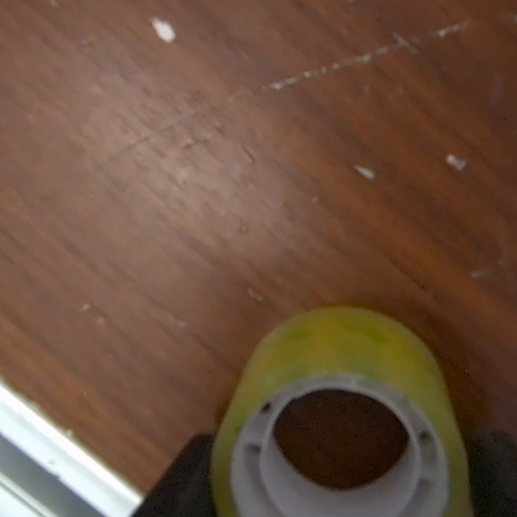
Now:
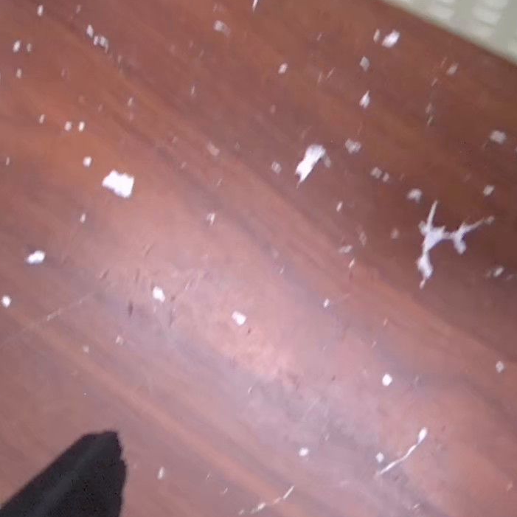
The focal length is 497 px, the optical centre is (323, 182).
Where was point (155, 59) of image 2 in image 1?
out of view
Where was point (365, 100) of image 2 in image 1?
out of view
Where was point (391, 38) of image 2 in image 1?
out of view
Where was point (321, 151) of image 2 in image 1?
out of view
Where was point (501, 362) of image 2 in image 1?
out of view
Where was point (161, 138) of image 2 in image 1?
out of view
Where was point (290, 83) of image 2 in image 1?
out of view
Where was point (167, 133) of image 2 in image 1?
out of view
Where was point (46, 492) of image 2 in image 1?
on the gripper
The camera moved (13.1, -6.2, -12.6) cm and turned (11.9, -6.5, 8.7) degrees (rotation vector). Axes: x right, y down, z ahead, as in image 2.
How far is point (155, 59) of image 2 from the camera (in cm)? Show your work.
Match in image 1: out of view, so can't triangulate
Depth ≈ 21.6 cm
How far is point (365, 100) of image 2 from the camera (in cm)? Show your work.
Match in image 1: out of view, so can't triangulate
Depth ≈ 20.4 cm
